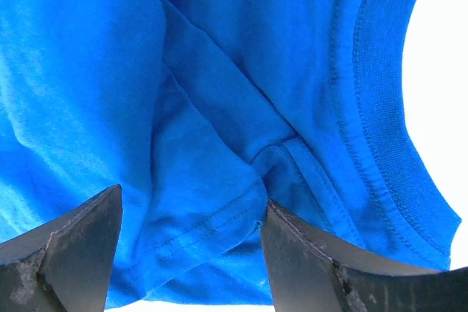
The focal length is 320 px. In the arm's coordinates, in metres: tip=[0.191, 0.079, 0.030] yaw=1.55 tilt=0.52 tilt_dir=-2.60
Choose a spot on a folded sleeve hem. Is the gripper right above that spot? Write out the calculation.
Folded sleeve hem: at (211, 226)
Where the gripper would land: (191, 195)
Offset right in the image ~ 0.010 m
Offset up in the image ~ -0.016 m
Image right, in the arm's axes = (cos(yaw), sin(yaw)) = (cos(1.55), sin(1.55)) = (0.021, 1.000)
Image up, in the arm's axes = (-sin(yaw), cos(yaw)) = (-1.000, 0.021)
Move = offset right * image right + offset up * image up = 0.010 * (0.021, 1.000) + (-0.016) * (-1.000, 0.021) = (0.016, 0.010) m
Goal = tip + move = (0.191, 0.079) + (0.016, 0.010) = (0.207, 0.089) m
Distance to move = sqrt(0.016**2 + 0.010**2) = 0.019 m
Lined up (within 0.02 m)? 0.019 < 0.02, so yes
